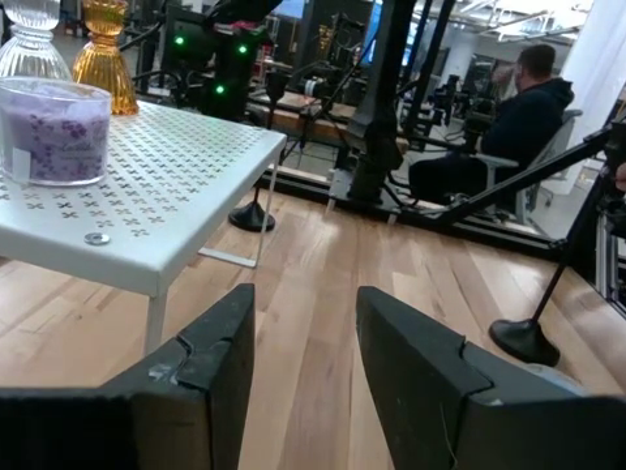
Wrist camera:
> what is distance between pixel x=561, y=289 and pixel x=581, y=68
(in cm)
Approx. 332.8 cm.
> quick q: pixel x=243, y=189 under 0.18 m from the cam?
No.
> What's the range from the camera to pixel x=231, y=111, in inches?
Approx. 23.5 in.
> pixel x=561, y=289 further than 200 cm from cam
No.
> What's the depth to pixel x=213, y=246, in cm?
Approx. 53.3 cm.
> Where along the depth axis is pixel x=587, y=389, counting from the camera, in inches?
Approx. 17.7 in.
